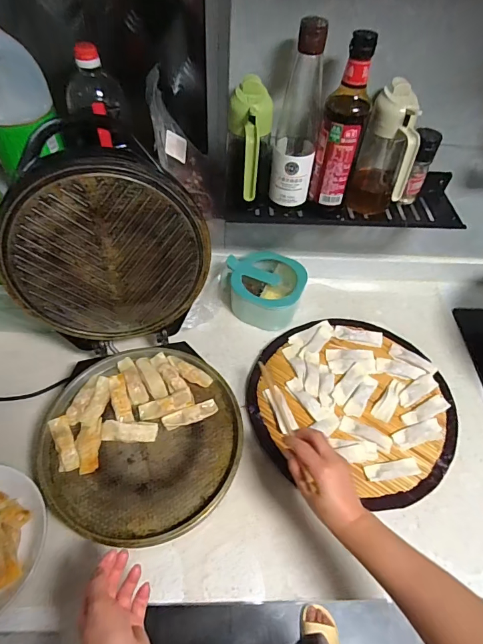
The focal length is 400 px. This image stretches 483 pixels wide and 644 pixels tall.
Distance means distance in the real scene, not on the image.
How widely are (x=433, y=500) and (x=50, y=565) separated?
0.553m

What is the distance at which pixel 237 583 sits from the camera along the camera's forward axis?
538mm

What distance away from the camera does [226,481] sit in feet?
1.897

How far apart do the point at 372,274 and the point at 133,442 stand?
59.7cm

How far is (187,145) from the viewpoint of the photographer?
70.9 cm

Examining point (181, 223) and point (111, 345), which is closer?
point (181, 223)

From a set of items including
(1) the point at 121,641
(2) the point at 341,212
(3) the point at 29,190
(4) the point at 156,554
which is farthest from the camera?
(2) the point at 341,212

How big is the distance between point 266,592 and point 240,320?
17.76 inches

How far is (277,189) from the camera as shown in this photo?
0.625 metres

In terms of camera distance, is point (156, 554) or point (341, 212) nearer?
point (156, 554)

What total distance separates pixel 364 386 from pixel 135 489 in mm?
411

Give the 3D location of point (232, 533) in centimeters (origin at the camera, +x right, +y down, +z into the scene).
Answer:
(-1.3, 30.7, 57.9)

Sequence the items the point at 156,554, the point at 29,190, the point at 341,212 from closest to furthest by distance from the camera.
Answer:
the point at 29,190, the point at 156,554, the point at 341,212

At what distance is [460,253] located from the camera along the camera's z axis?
0.839m

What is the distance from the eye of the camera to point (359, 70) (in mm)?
496

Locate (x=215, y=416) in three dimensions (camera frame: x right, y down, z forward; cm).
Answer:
(-4.1, 15.1, 63.5)

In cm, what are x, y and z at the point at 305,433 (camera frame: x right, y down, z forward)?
(8.5, 14.6, 52.3)

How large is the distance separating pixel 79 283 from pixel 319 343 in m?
0.430

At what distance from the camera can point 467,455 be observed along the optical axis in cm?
65.2

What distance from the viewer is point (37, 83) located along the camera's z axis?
639mm

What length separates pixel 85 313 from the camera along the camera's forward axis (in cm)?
62.5

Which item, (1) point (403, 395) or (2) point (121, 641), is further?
(1) point (403, 395)
